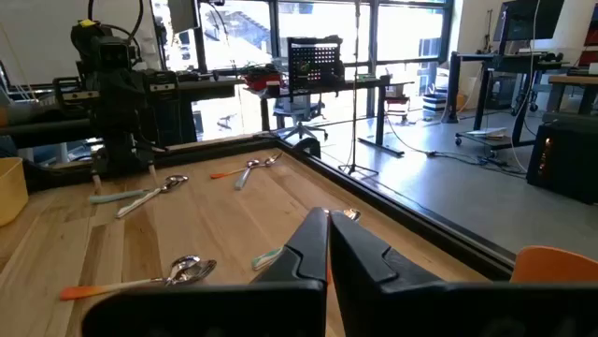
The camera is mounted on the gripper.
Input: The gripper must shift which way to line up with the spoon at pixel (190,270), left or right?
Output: Left.
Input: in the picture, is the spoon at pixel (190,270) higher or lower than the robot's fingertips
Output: Lower.
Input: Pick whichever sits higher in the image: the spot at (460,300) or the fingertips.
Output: The fingertips.
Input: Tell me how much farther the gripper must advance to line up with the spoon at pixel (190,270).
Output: Approx. 19.9 cm.
